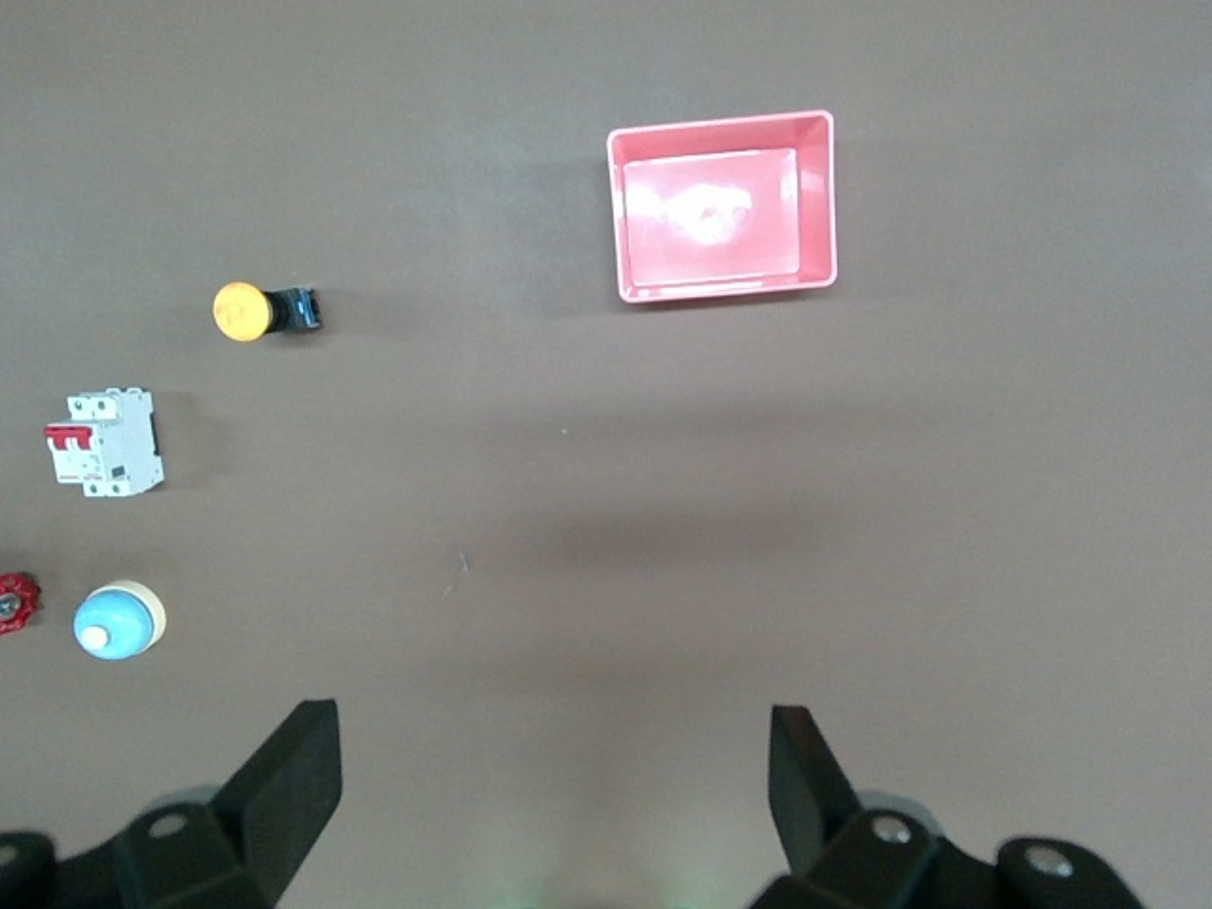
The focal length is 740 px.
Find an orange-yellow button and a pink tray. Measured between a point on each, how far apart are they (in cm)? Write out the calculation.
Orange-yellow button: pixel (241, 307), depth ~ 48.5 cm
Pink tray: pixel (722, 199), depth ~ 53.4 cm
Gap in the image plane ~ 33.9 cm
Depth gap = 53.4 - 48.5 = 4.9 cm
Distance = sqrt(gap in the image plane**2 + depth gap**2) = sqrt(33.9**2 + 4.9**2) = 34.3 cm
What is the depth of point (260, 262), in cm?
55.3
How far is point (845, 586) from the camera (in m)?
0.596
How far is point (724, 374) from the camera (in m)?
0.563
